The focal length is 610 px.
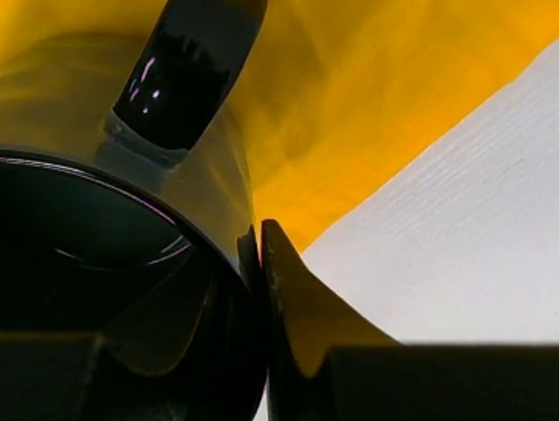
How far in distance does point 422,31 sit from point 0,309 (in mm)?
134

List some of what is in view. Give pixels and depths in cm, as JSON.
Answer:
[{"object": "glossy dark handled mug", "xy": [51, 133], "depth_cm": 10.0}]

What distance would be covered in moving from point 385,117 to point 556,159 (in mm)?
59

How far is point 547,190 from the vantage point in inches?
7.95

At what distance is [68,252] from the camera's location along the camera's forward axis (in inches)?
6.93

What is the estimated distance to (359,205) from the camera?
0.675ft

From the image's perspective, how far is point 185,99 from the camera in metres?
0.096

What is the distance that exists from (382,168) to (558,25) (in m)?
0.065

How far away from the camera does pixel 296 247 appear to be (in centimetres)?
21.6

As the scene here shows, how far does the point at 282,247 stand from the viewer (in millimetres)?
121

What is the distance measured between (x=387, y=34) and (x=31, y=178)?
104mm

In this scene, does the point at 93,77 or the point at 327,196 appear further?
the point at 327,196

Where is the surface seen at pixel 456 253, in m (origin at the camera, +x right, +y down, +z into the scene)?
(0.063, 0.015, 0.221)

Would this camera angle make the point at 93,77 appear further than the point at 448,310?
No

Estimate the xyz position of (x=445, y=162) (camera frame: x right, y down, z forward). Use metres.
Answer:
(0.053, -0.015, 0.194)

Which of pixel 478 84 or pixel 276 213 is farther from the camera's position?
pixel 276 213

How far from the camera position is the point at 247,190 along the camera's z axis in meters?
0.155

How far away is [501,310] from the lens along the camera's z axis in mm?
242
